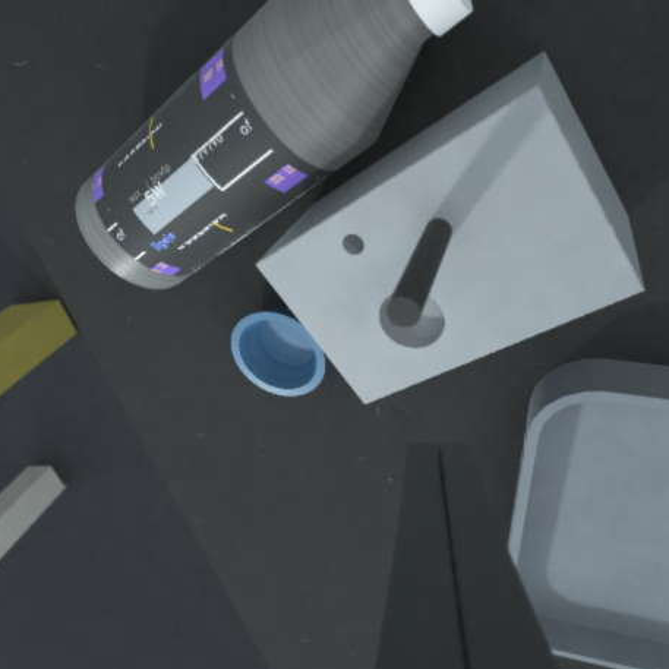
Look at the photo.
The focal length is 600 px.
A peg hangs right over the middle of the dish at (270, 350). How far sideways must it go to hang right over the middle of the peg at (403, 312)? 14 cm
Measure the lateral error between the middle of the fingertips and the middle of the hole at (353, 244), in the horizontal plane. 5 cm
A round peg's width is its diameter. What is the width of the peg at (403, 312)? 1 cm
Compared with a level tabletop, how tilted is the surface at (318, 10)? 49°
